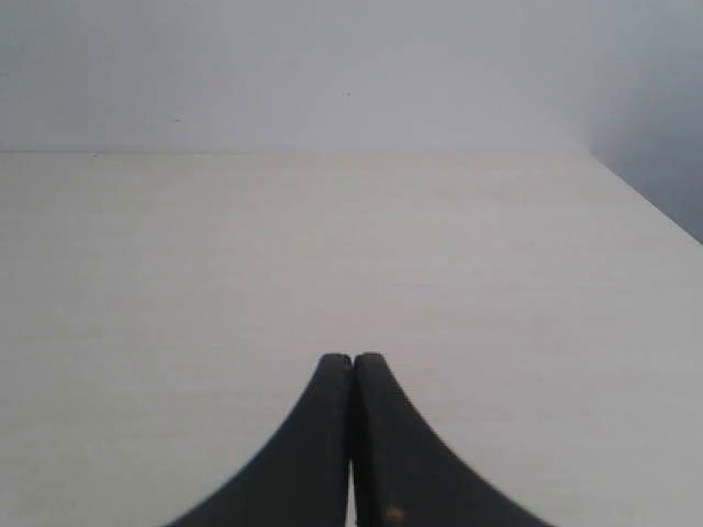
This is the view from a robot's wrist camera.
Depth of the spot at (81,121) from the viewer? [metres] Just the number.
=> 0.649
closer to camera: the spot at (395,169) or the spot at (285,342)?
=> spot at (285,342)
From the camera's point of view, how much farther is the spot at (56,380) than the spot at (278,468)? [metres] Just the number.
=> 0.286
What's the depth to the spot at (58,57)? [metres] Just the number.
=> 0.608
